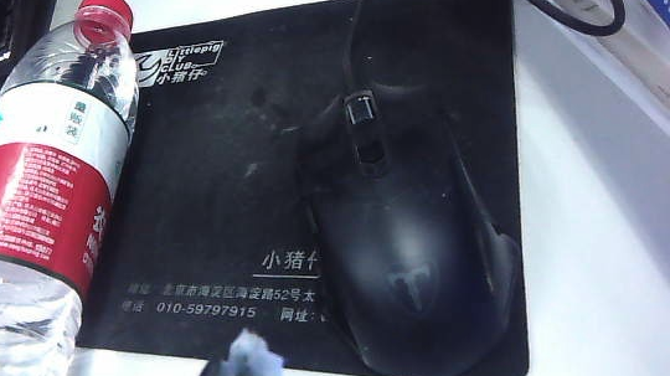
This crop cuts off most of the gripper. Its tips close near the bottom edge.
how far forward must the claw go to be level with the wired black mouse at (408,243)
68 millimeters
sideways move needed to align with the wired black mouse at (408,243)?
46 millimeters to the right
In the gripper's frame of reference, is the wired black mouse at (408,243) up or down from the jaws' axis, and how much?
33 millimeters down
